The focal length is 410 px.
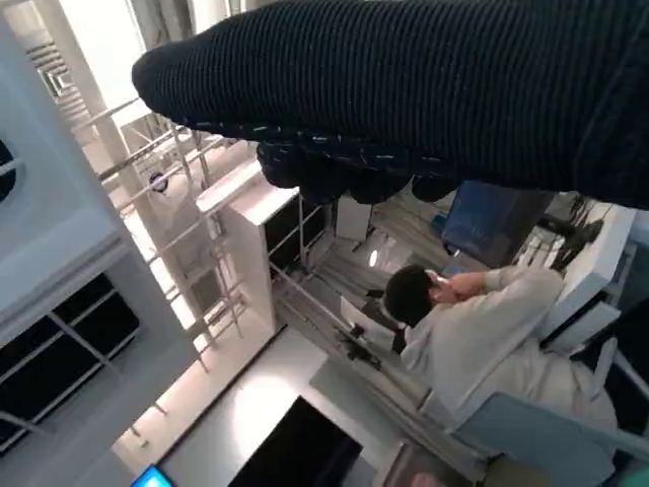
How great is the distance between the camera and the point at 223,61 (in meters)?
0.074

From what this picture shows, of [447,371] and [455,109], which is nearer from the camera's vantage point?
[455,109]

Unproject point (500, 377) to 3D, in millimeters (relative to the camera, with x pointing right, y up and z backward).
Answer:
(507, -389, -1164)

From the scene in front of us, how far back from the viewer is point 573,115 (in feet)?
0.177

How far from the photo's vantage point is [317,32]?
66 millimetres

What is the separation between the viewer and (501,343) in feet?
3.893

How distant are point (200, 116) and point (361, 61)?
35 mm

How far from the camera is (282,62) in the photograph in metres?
0.069

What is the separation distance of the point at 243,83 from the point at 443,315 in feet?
4.241

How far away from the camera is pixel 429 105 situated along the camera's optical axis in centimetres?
6.2

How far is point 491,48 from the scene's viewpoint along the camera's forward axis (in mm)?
57

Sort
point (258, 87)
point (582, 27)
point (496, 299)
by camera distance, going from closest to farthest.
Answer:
point (582, 27) → point (258, 87) → point (496, 299)

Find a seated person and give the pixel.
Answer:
(487, 331)

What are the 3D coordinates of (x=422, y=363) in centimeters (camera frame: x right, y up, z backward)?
(32.2, -39.6, -132.4)

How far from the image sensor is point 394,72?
2.45 inches

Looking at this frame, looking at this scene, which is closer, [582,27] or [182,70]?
[582,27]

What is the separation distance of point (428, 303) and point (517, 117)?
1.379 meters
